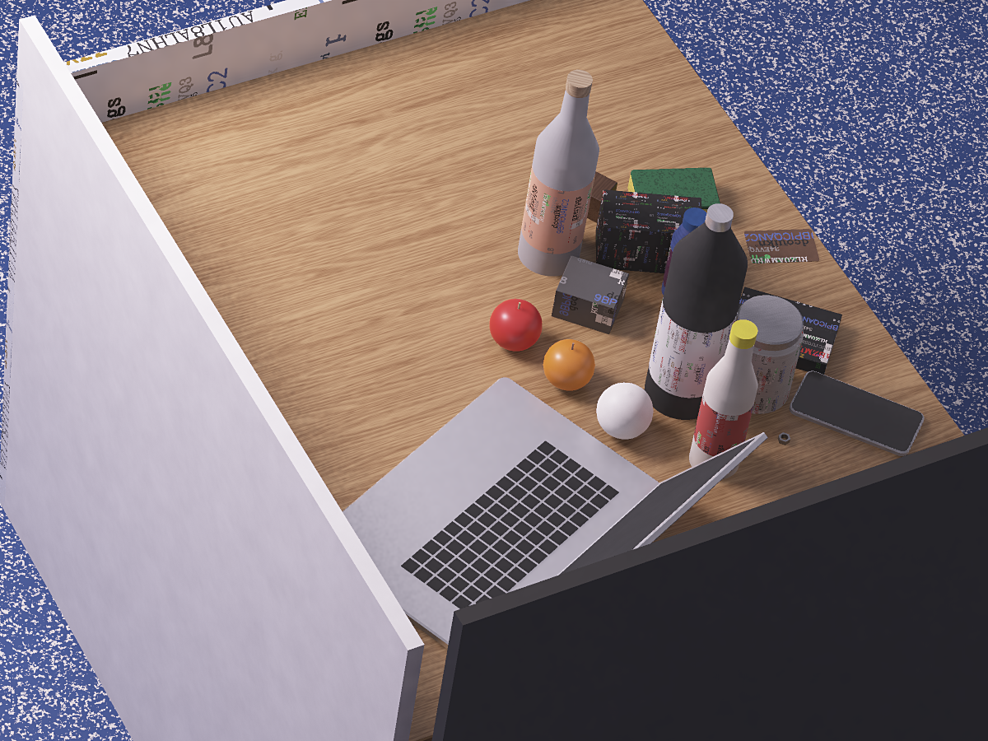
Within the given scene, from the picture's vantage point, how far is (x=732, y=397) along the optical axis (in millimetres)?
4987

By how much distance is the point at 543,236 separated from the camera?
523.0cm

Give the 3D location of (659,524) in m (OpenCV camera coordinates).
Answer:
(0.183, 0.170, 4.787)

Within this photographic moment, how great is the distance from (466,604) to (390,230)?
0.590 m

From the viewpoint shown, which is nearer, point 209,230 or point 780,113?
point 209,230

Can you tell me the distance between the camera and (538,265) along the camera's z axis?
526.8cm

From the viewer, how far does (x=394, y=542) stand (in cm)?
496.0

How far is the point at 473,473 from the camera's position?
16.543 feet

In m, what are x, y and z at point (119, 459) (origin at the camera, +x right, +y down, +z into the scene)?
(-0.459, 0.109, 5.330)

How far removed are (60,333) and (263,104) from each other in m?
0.381

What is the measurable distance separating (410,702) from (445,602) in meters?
0.231

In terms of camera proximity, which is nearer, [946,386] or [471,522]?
[471,522]

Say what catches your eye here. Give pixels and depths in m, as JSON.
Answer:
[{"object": "card", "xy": [781, 246], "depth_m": 5.354}]

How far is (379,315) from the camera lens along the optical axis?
5204 millimetres

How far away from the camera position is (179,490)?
515.9 centimetres

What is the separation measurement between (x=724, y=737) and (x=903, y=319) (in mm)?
1490

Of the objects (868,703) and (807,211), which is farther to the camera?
(807,211)

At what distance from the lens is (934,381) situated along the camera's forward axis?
6196 mm
